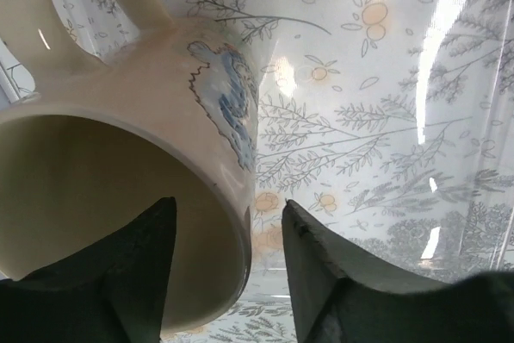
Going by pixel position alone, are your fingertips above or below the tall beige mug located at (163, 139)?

Below.

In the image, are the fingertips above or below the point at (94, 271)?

Above.

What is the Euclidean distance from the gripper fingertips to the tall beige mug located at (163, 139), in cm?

6.6 cm.

